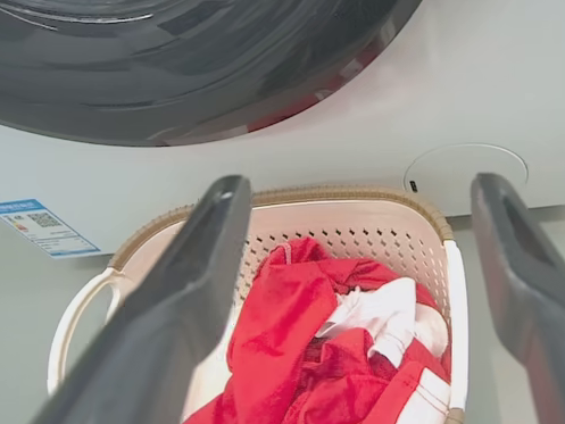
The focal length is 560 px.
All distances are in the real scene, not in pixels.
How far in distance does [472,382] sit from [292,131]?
0.255 meters

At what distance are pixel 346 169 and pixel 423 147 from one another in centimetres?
6.9

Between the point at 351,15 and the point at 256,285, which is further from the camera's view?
the point at 256,285

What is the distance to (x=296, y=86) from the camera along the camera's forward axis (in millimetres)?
372

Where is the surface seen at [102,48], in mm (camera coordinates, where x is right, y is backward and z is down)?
(-117, -391, -109)

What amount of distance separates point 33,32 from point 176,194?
0.181 m

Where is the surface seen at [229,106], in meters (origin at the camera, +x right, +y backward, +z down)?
(-0.036, -0.392, -0.073)

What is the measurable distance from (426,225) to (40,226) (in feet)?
1.282

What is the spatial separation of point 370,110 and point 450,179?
0.105 meters

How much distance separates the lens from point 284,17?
0.341 meters

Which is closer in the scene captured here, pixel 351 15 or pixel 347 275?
pixel 351 15

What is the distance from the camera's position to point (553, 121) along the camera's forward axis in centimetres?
40.4

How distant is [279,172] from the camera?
0.483m

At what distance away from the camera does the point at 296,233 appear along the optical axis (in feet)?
1.606

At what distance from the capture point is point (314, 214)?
0.467 meters

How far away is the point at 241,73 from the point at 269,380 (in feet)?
0.707

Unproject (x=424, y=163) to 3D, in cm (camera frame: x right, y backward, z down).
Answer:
(11.7, -45.5, -4.1)

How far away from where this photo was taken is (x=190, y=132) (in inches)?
16.26

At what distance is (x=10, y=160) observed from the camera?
51.9cm

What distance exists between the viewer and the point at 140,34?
379mm
